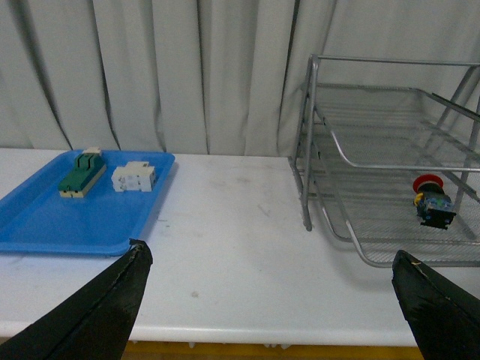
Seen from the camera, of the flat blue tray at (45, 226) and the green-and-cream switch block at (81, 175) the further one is the green-and-cream switch block.
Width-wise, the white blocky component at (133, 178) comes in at 8 cm.
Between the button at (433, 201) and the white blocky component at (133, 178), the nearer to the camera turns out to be the button.
